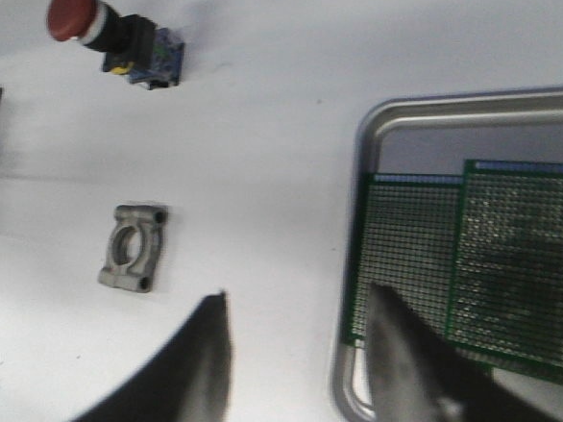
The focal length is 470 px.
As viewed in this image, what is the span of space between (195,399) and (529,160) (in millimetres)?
166

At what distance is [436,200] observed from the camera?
20.7 centimetres

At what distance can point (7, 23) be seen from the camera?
487 mm

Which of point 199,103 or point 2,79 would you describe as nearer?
point 199,103

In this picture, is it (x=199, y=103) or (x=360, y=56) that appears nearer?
(x=360, y=56)

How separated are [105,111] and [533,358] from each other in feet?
1.052

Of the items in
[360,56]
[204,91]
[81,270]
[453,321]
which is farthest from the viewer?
[81,270]

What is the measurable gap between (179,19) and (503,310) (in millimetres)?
280

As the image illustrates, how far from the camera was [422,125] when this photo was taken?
218 mm

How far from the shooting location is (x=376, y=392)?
106 millimetres

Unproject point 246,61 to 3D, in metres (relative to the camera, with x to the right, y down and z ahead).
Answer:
(-0.022, -0.093, 0.292)

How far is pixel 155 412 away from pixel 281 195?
19.3cm

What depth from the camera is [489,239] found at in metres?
0.192

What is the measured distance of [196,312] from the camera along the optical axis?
0.103m

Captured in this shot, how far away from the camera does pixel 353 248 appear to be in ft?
0.731

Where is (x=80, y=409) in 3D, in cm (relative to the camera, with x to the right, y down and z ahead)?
(-12.7, 12.5, 30.7)

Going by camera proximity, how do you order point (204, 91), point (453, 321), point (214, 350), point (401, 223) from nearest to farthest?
point (214, 350) → point (453, 321) → point (401, 223) → point (204, 91)

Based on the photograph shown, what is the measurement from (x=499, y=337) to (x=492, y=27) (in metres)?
0.135

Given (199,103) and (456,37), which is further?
(199,103)

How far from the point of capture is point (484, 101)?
19.9 cm

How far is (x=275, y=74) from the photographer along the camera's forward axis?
0.910 ft

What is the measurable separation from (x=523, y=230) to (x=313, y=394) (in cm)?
11.8

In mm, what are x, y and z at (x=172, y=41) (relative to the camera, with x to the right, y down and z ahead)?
(-73, -114, 317)
